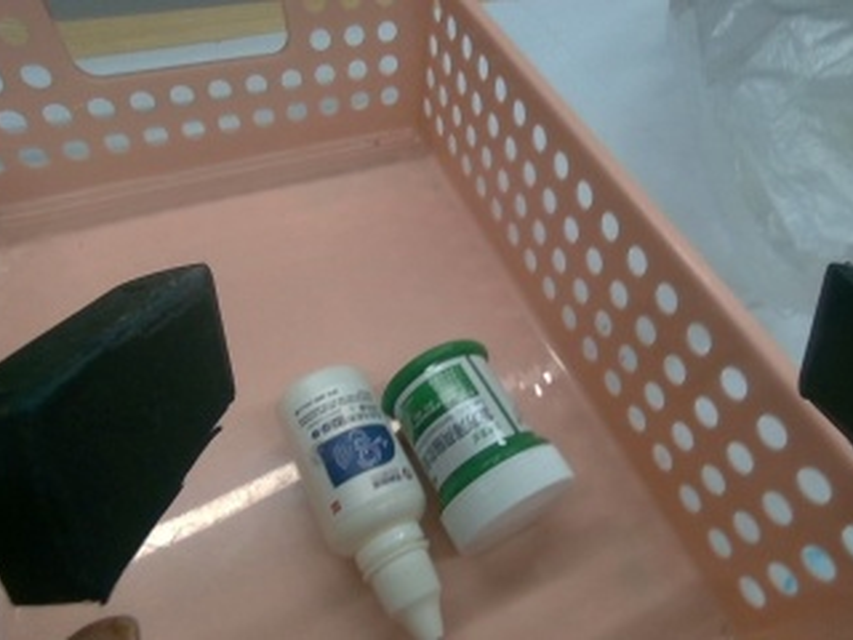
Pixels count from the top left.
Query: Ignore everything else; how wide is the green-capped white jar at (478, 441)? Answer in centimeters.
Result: Roughly 3.4 cm.
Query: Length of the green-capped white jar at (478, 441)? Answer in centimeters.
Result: Roughly 5.7 cm.
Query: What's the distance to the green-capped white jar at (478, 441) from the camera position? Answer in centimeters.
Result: Roughly 16.5 cm.
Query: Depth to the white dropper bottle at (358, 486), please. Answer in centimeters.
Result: Roughly 16.0 cm.
